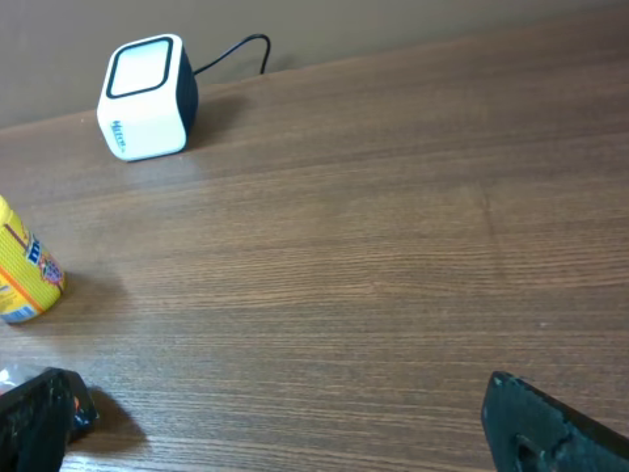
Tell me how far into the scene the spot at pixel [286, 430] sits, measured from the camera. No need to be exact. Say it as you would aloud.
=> Two hundred ten millimetres
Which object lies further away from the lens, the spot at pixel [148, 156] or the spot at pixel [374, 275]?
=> The spot at pixel [148, 156]
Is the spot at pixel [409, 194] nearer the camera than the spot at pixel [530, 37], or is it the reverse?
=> The spot at pixel [409, 194]
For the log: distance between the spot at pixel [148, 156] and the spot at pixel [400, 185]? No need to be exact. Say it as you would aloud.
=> Two hundred seventy-two millimetres
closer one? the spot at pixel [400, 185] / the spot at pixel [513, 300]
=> The spot at pixel [513, 300]
